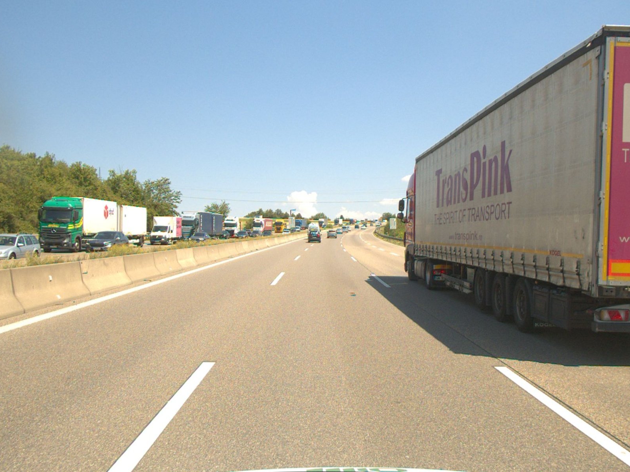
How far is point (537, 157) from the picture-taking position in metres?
10.0

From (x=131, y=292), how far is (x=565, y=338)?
10.9 m

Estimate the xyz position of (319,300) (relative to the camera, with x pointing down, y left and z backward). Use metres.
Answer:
(1.45, -0.12, -15.01)

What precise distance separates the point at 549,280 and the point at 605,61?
3.23m

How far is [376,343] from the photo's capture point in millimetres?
9189

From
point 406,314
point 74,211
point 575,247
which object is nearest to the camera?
point 575,247

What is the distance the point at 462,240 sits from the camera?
14754 millimetres

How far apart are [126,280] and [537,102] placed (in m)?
12.7

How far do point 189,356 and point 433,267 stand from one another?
10680 mm

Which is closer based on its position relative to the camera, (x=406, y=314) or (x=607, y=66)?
(x=607, y=66)

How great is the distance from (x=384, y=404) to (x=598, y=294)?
3631 mm

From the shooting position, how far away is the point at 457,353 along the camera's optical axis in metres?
8.44

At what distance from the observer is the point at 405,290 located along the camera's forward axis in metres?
18.3

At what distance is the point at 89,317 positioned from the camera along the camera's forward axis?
11.6m

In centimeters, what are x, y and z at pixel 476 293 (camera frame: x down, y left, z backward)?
(120, -354, -1394)

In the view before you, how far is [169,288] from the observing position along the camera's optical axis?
17.8 metres

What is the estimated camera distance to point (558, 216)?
9123mm

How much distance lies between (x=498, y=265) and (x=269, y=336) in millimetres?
4902

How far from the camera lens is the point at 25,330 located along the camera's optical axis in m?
9.95

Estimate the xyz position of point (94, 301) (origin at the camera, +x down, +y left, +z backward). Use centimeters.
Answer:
(139, 491, -1420)

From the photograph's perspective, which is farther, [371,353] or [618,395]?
[371,353]

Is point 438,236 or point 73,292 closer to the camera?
point 73,292

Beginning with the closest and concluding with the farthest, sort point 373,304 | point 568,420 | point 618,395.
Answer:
point 568,420 → point 618,395 → point 373,304
